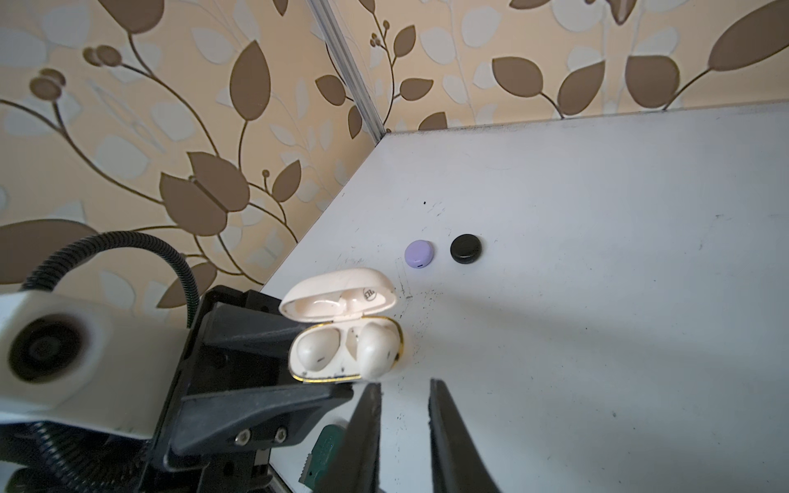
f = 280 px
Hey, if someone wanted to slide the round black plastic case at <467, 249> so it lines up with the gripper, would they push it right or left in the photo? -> Left.
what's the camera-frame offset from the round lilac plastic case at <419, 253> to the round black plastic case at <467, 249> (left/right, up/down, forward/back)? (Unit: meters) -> Right 0.071 metres, then up 0.007 metres, then back 0.031 metres.
